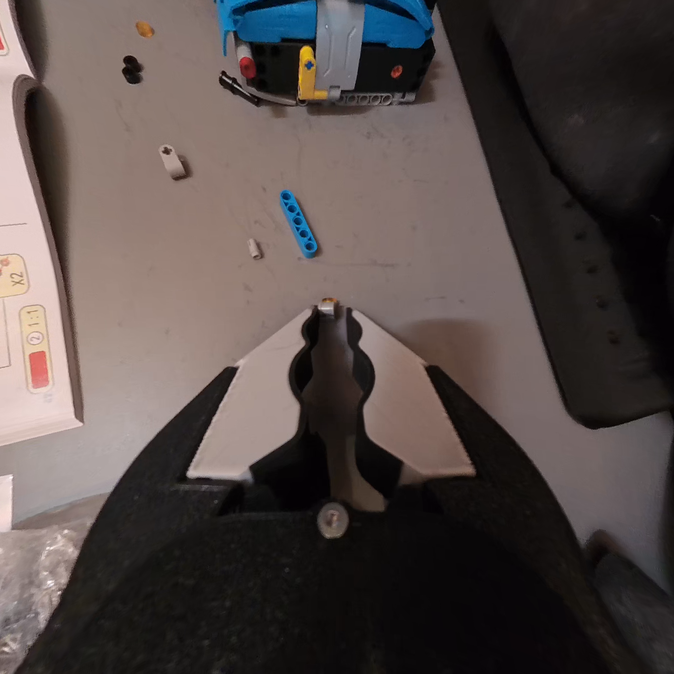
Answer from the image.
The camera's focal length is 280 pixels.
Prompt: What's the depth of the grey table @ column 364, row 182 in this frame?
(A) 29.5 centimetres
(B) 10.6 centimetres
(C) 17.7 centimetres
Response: C

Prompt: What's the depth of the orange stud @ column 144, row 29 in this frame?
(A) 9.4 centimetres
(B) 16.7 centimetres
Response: B

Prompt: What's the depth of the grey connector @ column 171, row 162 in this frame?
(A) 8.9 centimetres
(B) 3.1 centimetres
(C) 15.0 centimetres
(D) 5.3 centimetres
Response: C

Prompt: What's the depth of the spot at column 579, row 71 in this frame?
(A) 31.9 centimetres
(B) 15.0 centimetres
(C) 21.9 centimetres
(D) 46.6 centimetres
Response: B

